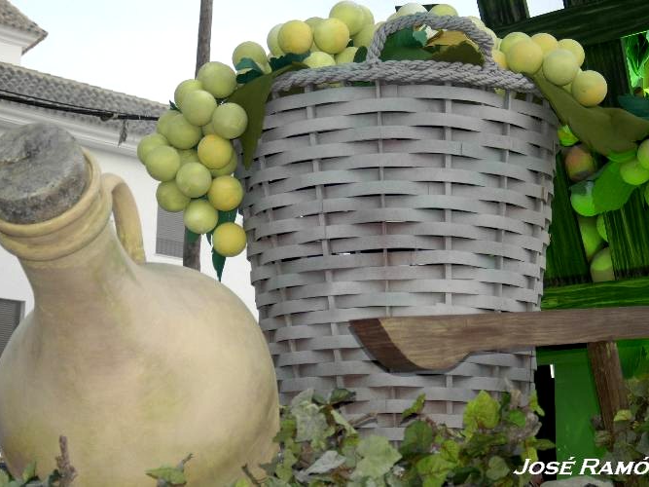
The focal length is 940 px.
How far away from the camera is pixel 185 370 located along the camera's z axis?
75 cm

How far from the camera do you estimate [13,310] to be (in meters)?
9.84

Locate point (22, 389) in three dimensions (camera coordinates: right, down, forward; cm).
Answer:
(-24, 12, 75)

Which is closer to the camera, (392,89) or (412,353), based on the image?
(412,353)

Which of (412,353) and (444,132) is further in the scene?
(444,132)

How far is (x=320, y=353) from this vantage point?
984 mm

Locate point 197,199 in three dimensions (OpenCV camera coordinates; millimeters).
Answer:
(-146, -51, 1080)

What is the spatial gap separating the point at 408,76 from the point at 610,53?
44cm

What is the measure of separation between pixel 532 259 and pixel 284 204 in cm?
28

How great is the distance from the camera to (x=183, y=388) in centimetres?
75

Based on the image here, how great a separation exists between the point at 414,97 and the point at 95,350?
0.44 m

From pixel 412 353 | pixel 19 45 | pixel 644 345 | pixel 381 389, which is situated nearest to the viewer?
pixel 412 353

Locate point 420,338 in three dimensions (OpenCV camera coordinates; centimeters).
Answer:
(8, 8, 76)

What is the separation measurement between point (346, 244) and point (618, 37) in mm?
535

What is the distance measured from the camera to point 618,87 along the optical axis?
125cm

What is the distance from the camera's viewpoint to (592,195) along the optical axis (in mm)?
1203

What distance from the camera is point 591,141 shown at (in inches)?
41.0

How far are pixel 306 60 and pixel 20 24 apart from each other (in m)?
12.6

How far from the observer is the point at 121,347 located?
0.72m

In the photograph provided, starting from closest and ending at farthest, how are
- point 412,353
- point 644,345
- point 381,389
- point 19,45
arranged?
point 412,353, point 381,389, point 644,345, point 19,45

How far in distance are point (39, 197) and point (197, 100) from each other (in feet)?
1.47

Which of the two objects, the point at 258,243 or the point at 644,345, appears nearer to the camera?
the point at 258,243

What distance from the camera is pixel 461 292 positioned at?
96 centimetres
